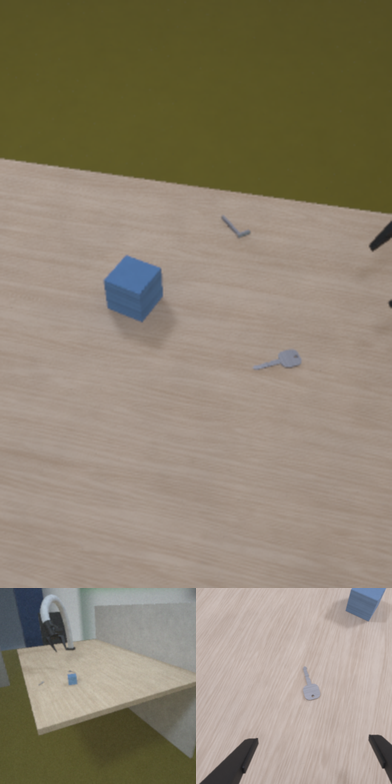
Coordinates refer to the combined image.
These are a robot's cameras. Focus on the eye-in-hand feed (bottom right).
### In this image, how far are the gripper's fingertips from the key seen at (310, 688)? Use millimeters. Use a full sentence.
From the end effector fingertips to the key seen at (310, 688) it is 150mm.

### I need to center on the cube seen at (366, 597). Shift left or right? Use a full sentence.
To reach the cube seen at (366, 597), the hand has to go right.

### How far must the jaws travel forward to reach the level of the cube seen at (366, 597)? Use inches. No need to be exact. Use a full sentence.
The forward distance from the fingertips along the approach axis to the cube seen at (366, 597) is 8in.

